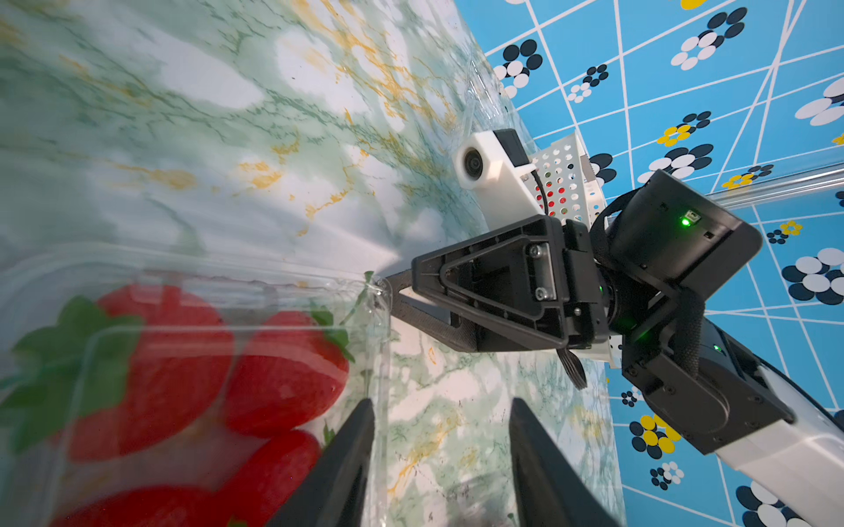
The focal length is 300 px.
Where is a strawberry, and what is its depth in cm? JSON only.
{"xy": [291, 370], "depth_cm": 12.1}
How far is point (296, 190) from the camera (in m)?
0.149
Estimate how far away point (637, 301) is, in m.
0.215
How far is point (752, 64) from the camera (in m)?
0.453
